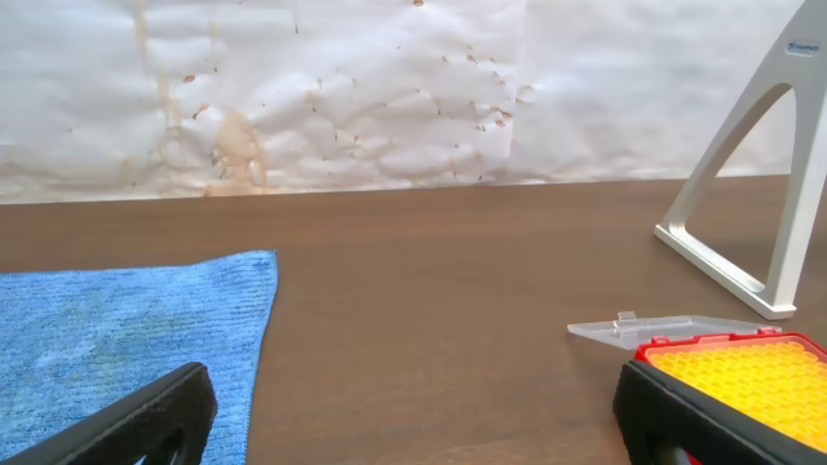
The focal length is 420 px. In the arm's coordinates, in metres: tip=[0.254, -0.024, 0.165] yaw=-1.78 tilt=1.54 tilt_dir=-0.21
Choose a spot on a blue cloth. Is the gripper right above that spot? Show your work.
Blue cloth: at (101, 328)
Going straight down, the gripper lands: below the image
Offset right in the image ~ -0.262 m
Offset up in the image ~ 0.184 m
Image right, in the arm's axes = (cos(yaw), sin(yaw)) = (cos(-1.78), sin(-1.78)) = (-0.208, -0.978)
Image up, in the arm's axes = (-sin(yaw), cos(yaw)) = (0.978, -0.208)
Move = offset right * image right + offset up * image up = -0.262 * (-0.208, -0.978) + 0.184 * (0.978, -0.208) = (0.234, 0.218) m
Goal = tip + move = (0.254, -0.024) + (0.234, 0.218) = (0.488, 0.194) m
Length of the move = sqrt(0.234**2 + 0.218**2) = 0.320 m
Lined up (within 0.02 m)? 0.320 >= 0.02, so no
